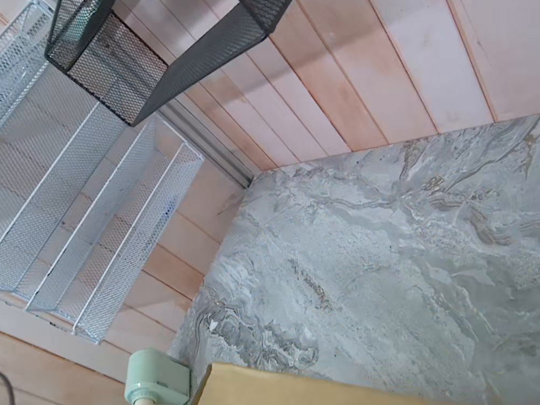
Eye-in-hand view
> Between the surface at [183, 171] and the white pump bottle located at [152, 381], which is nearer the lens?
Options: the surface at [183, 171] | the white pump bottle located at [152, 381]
the white pump bottle located at [152, 381]
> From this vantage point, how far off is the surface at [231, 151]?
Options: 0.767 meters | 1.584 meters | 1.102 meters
0.767 meters
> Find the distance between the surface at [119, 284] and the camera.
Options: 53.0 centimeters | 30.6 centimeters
53.0 centimeters
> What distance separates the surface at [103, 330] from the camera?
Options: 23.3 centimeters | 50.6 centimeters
50.6 centimeters
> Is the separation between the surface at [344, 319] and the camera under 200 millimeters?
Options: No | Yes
No
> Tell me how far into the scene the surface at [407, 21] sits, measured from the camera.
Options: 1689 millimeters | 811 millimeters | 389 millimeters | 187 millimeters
389 millimeters
